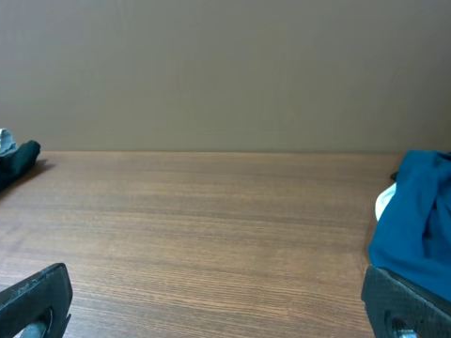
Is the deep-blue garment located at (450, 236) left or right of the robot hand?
My answer: right.
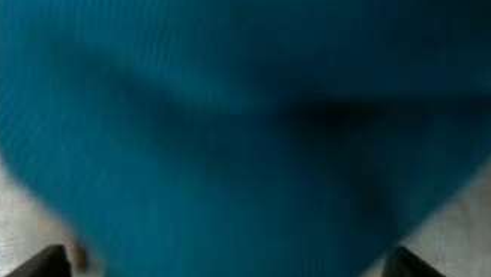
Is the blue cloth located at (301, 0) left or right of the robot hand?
My answer: right.
